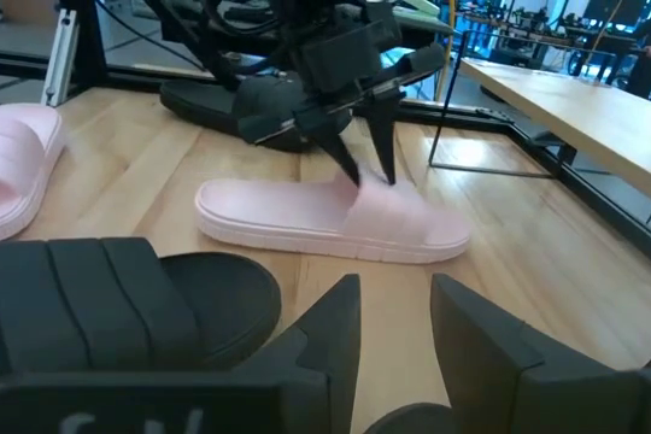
When a scanner sweeps this picture from top to bottom, does it reach the black slide at 97,308 earlier than the pink slide at 370,222?
no
Would a small leftward shift of the gripper, as seen by the wrist camera, take it away from or toward the black slide at 97,308?
toward
Which is safer from a crop that removes the top part of the photo, the pink slide at 370,222 or the black slide at 97,308?
the black slide
If the camera moved only as far as the black slide at 97,308 is away, would it still fall short of the pink slide at 370,222?
yes
If you extend the line from the black slide at 97,308 through the pink slide at 370,222 beyond the pink slide at 370,222, does it keep heading left or right horizontally?
right
